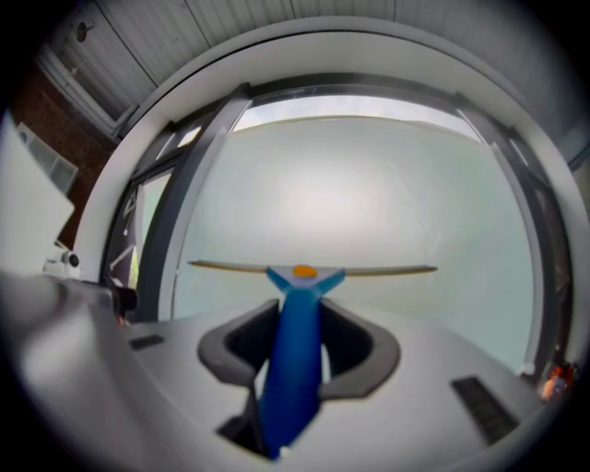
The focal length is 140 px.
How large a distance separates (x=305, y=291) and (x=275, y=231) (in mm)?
296

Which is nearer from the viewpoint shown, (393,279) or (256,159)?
(393,279)

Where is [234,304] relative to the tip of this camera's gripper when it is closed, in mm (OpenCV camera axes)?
(-169, 145, 230)

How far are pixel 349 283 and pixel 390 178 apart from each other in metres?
0.34

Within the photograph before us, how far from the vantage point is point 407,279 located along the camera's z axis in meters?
0.28

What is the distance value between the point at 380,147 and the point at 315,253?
0.45 m

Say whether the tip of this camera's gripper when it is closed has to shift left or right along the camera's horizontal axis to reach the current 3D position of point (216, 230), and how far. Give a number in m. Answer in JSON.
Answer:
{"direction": "left", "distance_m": 0.272}

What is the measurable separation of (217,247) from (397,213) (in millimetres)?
550

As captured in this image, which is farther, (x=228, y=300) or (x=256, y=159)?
(x=256, y=159)

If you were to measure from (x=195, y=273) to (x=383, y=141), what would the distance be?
0.83m

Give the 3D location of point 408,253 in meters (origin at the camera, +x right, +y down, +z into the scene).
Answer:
(0.281, 0.054, 0.296)

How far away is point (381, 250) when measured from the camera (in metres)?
0.31

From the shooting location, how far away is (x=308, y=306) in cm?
9.2

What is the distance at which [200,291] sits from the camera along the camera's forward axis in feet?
1.20

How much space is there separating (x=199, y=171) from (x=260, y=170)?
29.3 centimetres

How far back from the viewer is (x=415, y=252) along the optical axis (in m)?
0.29

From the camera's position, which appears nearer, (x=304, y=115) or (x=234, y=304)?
(x=234, y=304)

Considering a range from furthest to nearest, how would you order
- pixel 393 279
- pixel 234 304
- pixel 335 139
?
1. pixel 335 139
2. pixel 234 304
3. pixel 393 279

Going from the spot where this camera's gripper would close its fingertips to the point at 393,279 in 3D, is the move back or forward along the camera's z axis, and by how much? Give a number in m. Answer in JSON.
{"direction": "forward", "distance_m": 0.180}

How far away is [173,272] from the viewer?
15.74 inches

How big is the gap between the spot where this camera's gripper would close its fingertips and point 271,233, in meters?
0.29

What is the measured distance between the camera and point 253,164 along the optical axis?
0.49 metres

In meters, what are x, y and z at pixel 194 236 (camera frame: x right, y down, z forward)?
(-0.388, 0.013, 0.442)

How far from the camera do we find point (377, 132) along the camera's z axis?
44.1 centimetres

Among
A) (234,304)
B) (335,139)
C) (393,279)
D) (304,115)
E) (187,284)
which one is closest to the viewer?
(393,279)

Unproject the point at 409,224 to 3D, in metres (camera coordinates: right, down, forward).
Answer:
(0.303, -0.023, 0.317)

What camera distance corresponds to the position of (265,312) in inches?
3.09
